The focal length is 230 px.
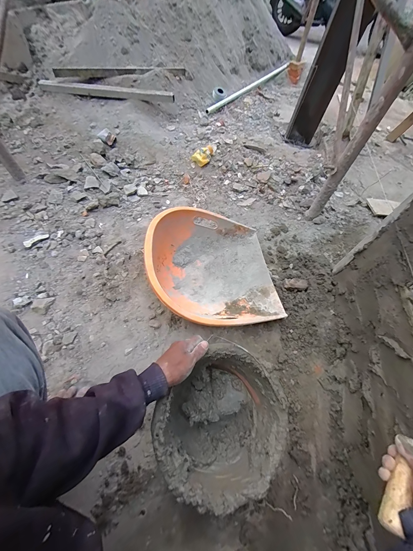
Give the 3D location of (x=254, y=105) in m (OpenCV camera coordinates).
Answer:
(0.325, -1.140, 1.497)

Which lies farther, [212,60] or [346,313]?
[212,60]

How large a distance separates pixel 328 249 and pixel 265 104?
1277 mm

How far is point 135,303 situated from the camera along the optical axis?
700mm

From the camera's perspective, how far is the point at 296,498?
1.664 feet

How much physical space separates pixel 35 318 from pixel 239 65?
6.788ft

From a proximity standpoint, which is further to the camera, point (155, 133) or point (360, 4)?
point (155, 133)

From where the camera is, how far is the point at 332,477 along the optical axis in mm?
534

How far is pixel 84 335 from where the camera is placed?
65.2 cm

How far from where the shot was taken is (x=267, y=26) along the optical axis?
5.832 feet

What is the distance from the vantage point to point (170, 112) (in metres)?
1.203

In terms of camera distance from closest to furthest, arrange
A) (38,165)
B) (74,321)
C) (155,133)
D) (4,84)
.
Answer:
(74,321), (38,165), (155,133), (4,84)

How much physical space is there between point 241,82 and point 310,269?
160.4 centimetres

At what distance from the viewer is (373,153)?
3.867 feet

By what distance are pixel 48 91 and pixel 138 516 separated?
1742mm

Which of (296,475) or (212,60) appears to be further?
(212,60)

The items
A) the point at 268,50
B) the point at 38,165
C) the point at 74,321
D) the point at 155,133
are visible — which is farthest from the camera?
the point at 268,50

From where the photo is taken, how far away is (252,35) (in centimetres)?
167.5

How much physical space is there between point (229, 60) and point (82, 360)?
2000 mm

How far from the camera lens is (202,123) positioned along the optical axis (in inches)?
50.52

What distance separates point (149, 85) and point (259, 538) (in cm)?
174.3

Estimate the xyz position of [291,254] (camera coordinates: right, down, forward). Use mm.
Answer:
(325, -82, 862)

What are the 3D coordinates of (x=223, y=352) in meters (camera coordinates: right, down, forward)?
(0.036, 0.155, 0.469)
